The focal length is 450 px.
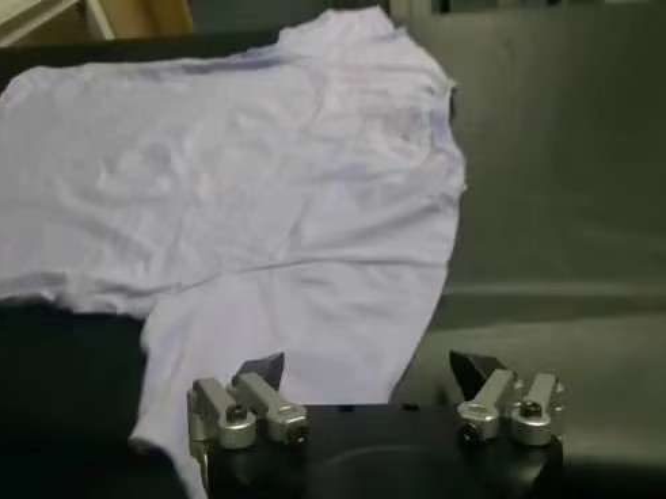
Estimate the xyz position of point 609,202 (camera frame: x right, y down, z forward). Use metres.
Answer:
(0.205, -0.035, 0.323)

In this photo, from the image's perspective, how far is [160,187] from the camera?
1.248 ft

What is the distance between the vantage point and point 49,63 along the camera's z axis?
2.025ft

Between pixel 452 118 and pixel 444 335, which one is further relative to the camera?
pixel 452 118

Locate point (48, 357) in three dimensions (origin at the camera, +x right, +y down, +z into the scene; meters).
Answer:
(-0.176, 0.067, 0.278)

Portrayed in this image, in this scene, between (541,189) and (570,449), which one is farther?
(541,189)

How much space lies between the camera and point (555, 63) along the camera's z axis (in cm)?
49.2

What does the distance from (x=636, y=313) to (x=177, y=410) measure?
0.872 feet

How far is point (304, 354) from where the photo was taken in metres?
0.253

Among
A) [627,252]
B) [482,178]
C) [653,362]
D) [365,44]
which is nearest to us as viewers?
[653,362]

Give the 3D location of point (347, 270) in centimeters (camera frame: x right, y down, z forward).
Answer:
(1.0, 1.4, 29.3)

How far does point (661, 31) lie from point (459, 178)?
1.313 feet

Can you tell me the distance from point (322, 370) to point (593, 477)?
13.9cm

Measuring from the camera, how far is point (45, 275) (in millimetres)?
320

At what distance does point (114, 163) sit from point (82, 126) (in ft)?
0.326

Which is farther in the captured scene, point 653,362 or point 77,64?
point 77,64

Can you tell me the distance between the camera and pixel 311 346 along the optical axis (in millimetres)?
257

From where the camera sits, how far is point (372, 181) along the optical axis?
355 mm

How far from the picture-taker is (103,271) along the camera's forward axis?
31.7 centimetres

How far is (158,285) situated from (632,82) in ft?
1.608

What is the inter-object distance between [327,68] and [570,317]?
0.380 metres

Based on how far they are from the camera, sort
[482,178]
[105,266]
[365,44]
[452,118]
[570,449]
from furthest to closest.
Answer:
[365,44]
[452,118]
[482,178]
[105,266]
[570,449]

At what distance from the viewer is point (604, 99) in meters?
0.427
